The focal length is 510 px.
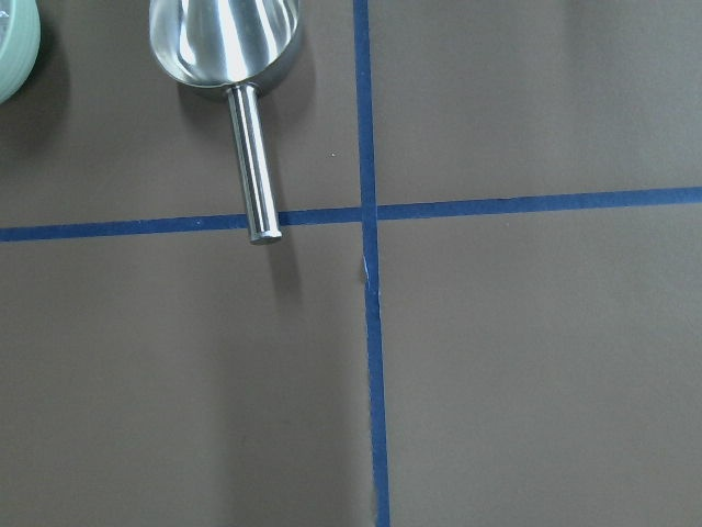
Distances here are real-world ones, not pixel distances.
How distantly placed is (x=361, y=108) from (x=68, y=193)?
8.51 inches

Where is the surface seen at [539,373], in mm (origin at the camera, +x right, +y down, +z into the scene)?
(120, 72, 327)

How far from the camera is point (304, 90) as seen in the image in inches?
13.58

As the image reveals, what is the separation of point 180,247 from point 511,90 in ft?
0.809

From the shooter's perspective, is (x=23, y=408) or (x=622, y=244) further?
(x=23, y=408)

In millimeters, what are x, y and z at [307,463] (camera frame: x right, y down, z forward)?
(-30, 136, 341)

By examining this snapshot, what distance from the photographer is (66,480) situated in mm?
357

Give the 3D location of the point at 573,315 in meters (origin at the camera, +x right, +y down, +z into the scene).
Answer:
(0.142, 0.035, 0.326)

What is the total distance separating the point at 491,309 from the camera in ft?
1.086

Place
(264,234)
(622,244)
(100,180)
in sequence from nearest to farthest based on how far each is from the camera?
(264,234) < (622,244) < (100,180)

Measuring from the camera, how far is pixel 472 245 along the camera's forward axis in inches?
13.10

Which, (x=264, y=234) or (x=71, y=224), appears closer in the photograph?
(x=264, y=234)

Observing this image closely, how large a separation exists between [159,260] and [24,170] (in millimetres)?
121

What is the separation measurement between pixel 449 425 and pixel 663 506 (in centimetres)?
14.2

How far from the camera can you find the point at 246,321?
1.138 feet

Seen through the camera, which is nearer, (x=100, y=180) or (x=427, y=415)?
(x=427, y=415)

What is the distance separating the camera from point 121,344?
35.5cm

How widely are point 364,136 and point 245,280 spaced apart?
0.127 metres

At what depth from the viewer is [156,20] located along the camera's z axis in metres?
0.319

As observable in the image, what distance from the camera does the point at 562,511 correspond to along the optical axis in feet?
1.065

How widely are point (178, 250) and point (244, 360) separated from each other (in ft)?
0.291

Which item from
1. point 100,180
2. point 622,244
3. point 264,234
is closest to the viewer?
point 264,234

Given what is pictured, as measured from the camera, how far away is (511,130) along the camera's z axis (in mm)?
331
